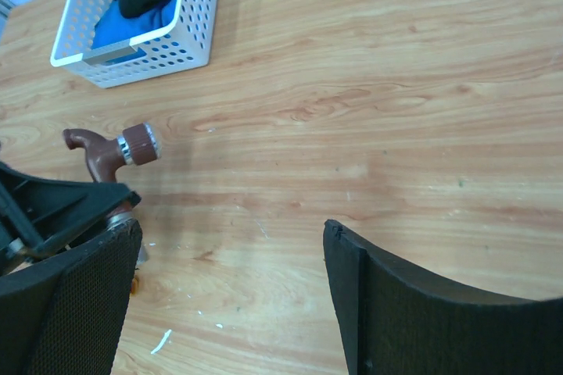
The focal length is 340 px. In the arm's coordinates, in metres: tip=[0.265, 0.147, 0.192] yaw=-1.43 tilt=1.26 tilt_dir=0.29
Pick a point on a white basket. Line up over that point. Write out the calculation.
White basket: at (174, 44)
Where the gripper would land: (324, 271)
Gap right in the picture: about -0.143 m
Gap up in the picture: about 0.262 m
Picture right, in the arm's axes = (cos(yaw), sin(yaw)) = (cos(-1.43), sin(-1.43)) = (0.140, -0.990)
Picture up, in the arm's axes = (-sin(yaw), cos(yaw)) = (0.990, 0.140)
Move = gap right * picture right + gap up * picture up = -0.143 * (0.140, -0.990) + 0.262 * (0.990, 0.140) = (0.239, 0.178) m
Target = tip + move = (0.265, 0.147) + (0.239, 0.178) = (0.504, 0.325) m
Distance to move = sqrt(0.239^2 + 0.178^2) = 0.298 m
Already lined up (within 0.02 m)? 0.298 >= 0.02, so no
